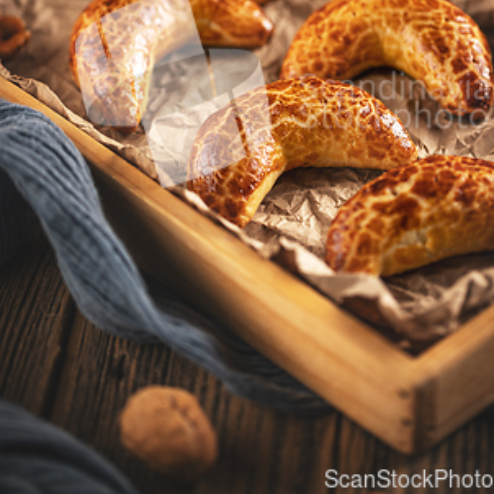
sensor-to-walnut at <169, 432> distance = 19.1 inches.
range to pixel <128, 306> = 20.5 inches.
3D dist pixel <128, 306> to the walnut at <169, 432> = 2.2 inches.
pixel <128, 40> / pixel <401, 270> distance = 6.6 inches.
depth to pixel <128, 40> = 24.0 inches.
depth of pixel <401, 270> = 20.9 inches.
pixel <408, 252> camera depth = 20.7 inches.
